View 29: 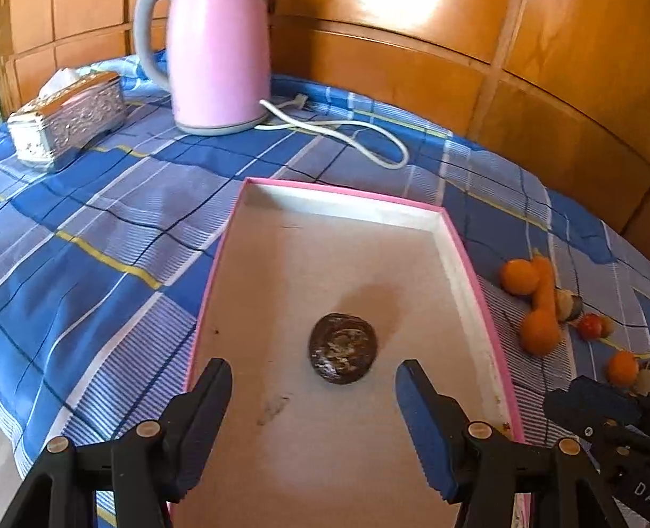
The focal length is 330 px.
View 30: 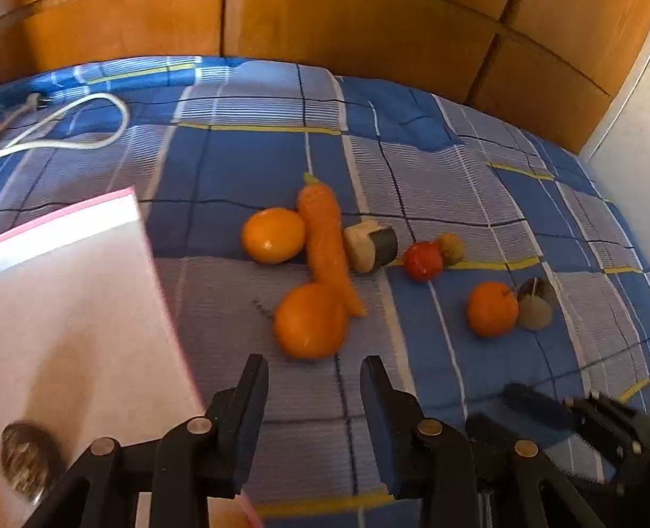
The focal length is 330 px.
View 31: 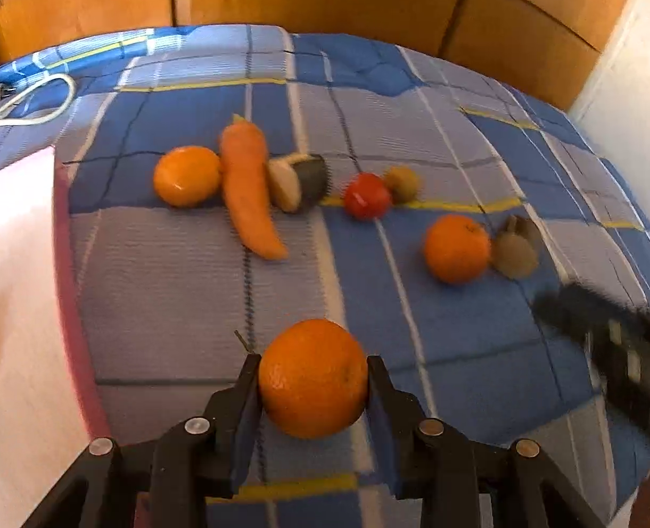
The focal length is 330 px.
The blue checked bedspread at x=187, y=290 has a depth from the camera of 0.15 m.
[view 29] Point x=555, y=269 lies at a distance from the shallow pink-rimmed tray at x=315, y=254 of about 0.30 m.
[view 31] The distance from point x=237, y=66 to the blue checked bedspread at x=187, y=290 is 0.25 m.
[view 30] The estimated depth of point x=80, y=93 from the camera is 0.31 m.
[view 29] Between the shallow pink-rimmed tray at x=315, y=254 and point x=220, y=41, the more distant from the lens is point x=220, y=41.
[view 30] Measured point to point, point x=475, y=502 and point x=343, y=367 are 0.14 m apart.
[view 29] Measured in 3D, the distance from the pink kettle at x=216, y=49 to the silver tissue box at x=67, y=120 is 0.23 m.
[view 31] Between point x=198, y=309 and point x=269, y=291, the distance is 0.04 m.
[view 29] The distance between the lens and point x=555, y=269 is 0.33 m.
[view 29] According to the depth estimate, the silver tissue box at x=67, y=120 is 0.31 m from the camera.
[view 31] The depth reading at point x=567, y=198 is 0.28 m.
